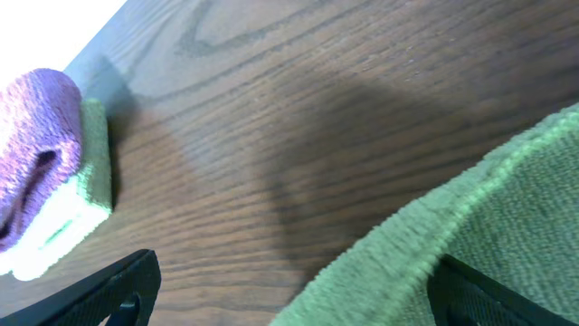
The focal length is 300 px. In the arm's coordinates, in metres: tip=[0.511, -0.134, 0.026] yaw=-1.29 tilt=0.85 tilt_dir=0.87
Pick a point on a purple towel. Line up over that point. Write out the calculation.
Purple towel: pixel (41, 139)
Where the gripper would land: (329, 259)
Error right in the image ~ -0.162 m
Error up in the image ~ 0.061 m
Image right, in the arm's axes = (cos(yaw), sin(yaw)) = (cos(-1.29), sin(-1.29)) = (0.277, -0.961)
Image up, in the arm's axes = (-sin(yaw), cos(yaw)) = (0.961, 0.277)
Move = error right * image right + error up * image up = -0.162 * (0.277, -0.961) + 0.061 * (0.961, 0.277) = (0.014, 0.173) m
Target = tip + move = (0.511, -0.134) + (0.014, 0.173) = (0.525, 0.039) m
Distance to move = sqrt(0.014**2 + 0.173**2) = 0.174 m
Already lined up (within 0.02 m)? 0.174 >= 0.02, so no
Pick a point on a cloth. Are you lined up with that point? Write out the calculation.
Cloth: pixel (77, 207)
Where the gripper would land: (329, 259)
Error right in the image ~ -0.181 m
Error up in the image ~ 0.024 m
Image right, in the arm's axes = (cos(yaw), sin(yaw)) = (cos(-1.29), sin(-1.29)) = (0.277, -0.961)
Image up, in the arm's axes = (-sin(yaw), cos(yaw)) = (0.961, 0.277)
Move = error right * image right + error up * image up = -0.181 * (0.277, -0.961) + 0.024 * (0.961, 0.277) = (-0.027, 0.181) m
Target = tip + move = (0.511, -0.134) + (-0.027, 0.181) = (0.484, 0.047) m
Distance to move = sqrt((-0.027)**2 + 0.181**2) = 0.183 m
Lined up (within 0.02 m)? 0.183 >= 0.02, so no
